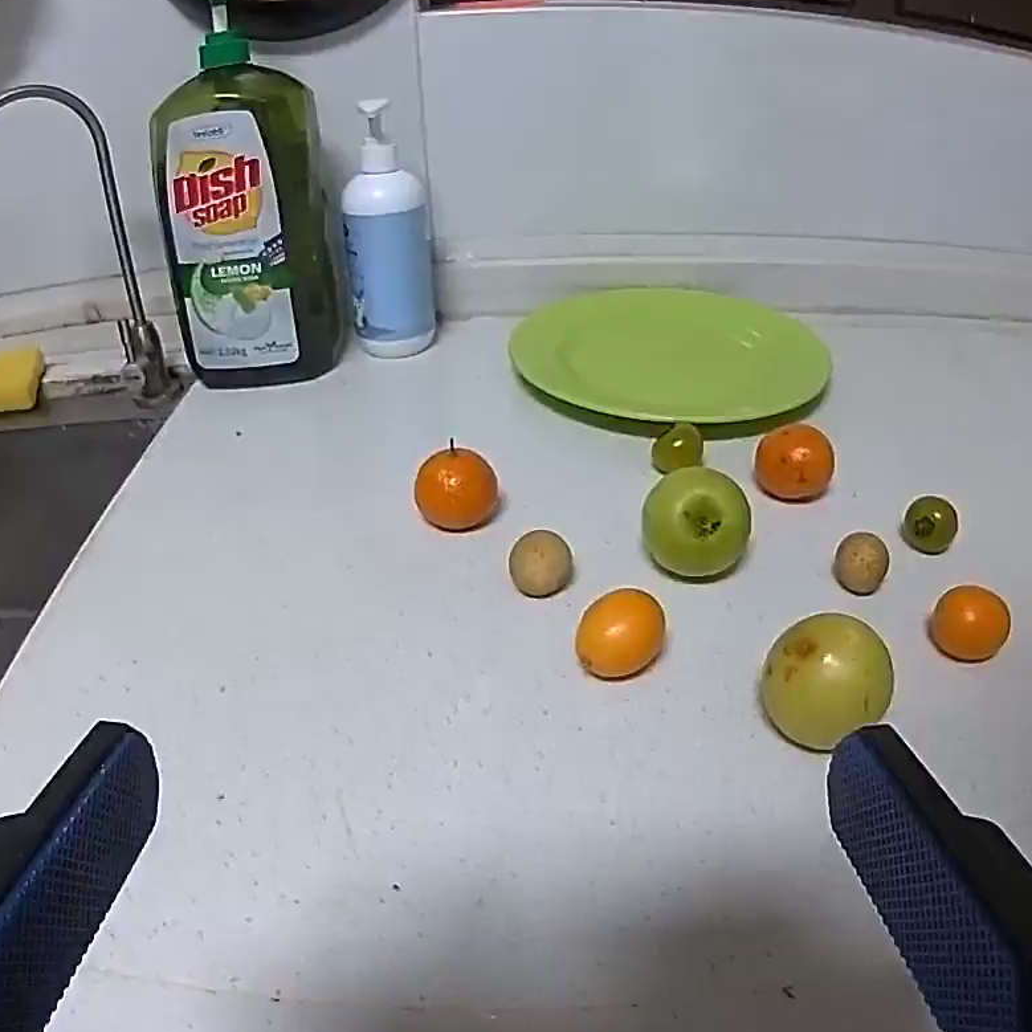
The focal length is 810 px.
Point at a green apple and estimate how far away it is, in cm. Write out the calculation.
Position in the image: (697, 516)
Edges: (696, 466), (696, 578)
Size in pixels = 578 - 466 = 112 px
Actual size ≈ 4.9 cm
Distance from the camera = focal length * actual size / size in pixels = 810 * 4.9 / 112 = 35.4 cm
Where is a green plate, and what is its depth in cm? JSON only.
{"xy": [645, 355], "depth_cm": 56.2}
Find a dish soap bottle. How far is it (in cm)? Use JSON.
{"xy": [233, 139], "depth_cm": 46.1}
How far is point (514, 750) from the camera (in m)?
0.287
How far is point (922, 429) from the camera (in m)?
0.472
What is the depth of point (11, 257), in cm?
62.5
